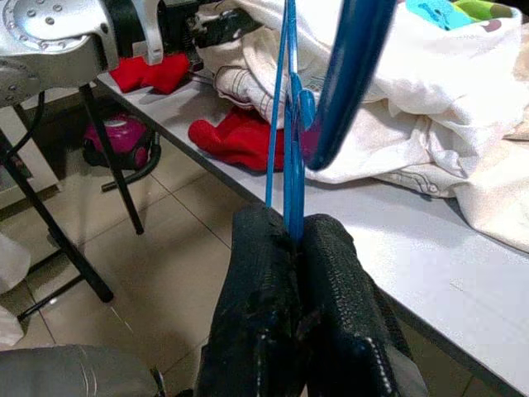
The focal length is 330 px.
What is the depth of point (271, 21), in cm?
28.0
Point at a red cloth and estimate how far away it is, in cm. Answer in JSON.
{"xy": [133, 74], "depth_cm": 46.1}
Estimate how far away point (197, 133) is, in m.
0.326
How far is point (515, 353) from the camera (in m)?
0.212
